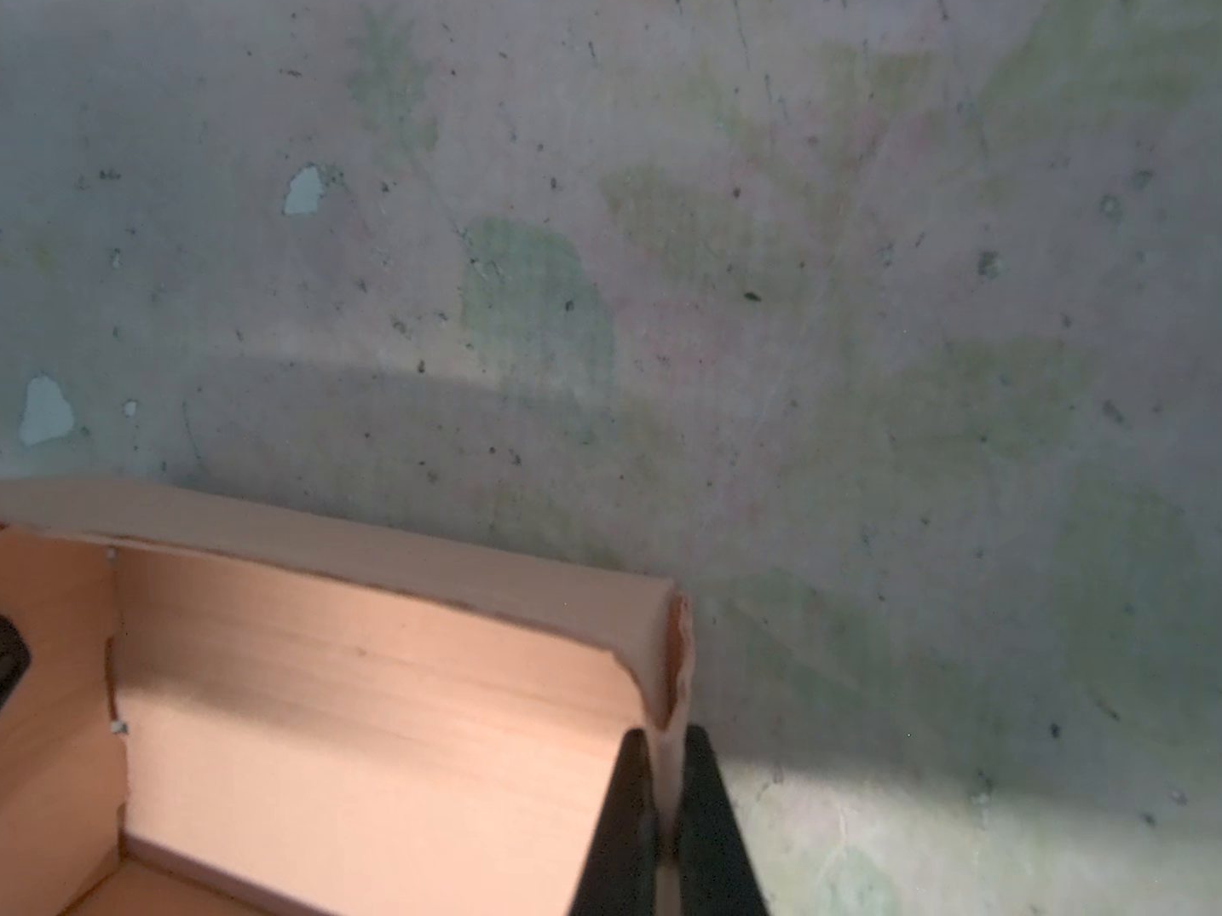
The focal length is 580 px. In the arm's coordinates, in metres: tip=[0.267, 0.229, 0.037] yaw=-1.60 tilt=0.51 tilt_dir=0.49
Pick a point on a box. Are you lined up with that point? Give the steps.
Box: pixel (317, 715)
Where the gripper would land: (686, 685)
Gap right in the image ≈ -0.088 m
Gap up in the image ≈ -0.014 m
Image right, in the arm's axes = (cos(yaw), sin(yaw)) = (cos(-1.60), sin(-1.60)) = (-0.029, -1.000)
Image up, in the arm's axes = (-sin(yaw), cos(yaw)) = (1.000, -0.029)
Move = gap right · image right + gap up · image up = -0.088 · (-0.029, -1.000) + (-0.014) · (1.000, -0.029) = (-0.011, 0.088) m
Goal = tip + move = (0.267, 0.229) + (-0.011, 0.088) = (0.256, 0.317) m
Length of the move = √((-0.011)² + 0.088²) = 0.089 m
Lined up (within 0.02 m)? 0.089 ≥ 0.02, so no
